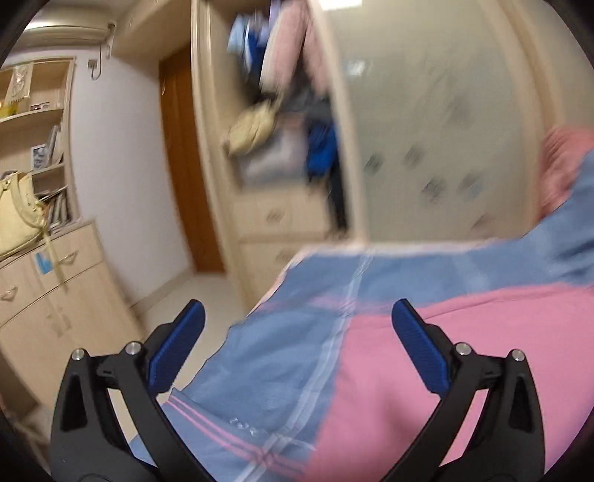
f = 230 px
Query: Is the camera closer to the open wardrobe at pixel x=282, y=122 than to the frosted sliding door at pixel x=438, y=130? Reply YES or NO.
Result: NO.
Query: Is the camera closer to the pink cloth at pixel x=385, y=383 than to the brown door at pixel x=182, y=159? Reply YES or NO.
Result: YES.
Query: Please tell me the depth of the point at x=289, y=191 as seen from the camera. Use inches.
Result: ~36.5 in.
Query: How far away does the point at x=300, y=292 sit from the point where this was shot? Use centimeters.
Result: ~52.1 cm.
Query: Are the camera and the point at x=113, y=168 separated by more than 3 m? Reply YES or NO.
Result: NO.
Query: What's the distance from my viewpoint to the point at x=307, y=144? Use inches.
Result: ~31.9 in.
